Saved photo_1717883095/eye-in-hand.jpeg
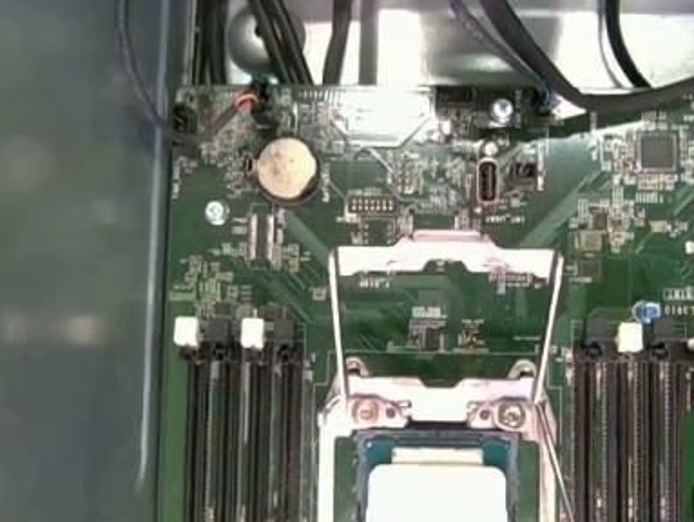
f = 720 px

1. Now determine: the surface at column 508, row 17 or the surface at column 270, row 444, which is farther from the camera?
surface at column 270, row 444
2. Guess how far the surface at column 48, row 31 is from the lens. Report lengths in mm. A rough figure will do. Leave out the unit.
174
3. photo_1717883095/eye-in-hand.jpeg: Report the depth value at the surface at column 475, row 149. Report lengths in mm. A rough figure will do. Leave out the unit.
238
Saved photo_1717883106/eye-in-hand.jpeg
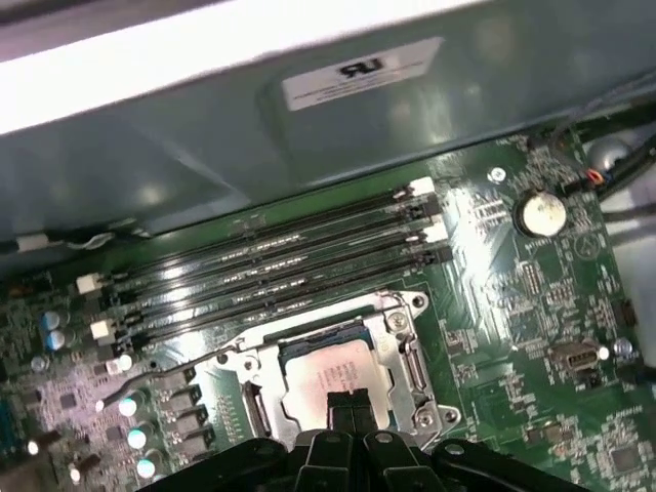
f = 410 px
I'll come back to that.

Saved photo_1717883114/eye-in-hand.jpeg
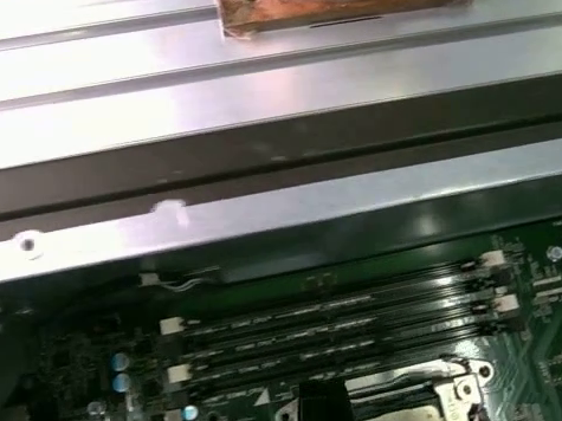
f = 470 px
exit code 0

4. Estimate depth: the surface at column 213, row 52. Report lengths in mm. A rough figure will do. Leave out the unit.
277
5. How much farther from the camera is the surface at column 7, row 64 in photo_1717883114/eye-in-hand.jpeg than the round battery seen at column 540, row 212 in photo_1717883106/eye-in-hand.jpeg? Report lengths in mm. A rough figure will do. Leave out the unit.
89
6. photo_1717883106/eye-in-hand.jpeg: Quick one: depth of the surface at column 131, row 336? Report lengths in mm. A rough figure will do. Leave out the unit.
183
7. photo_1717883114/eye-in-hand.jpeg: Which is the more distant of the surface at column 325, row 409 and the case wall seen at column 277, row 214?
surface at column 325, row 409
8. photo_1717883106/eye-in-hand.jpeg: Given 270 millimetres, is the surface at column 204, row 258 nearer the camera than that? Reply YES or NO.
YES
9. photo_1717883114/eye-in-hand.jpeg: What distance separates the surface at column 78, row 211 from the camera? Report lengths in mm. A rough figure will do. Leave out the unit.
78
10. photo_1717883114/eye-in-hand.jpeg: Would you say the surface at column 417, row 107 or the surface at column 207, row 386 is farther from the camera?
surface at column 207, row 386
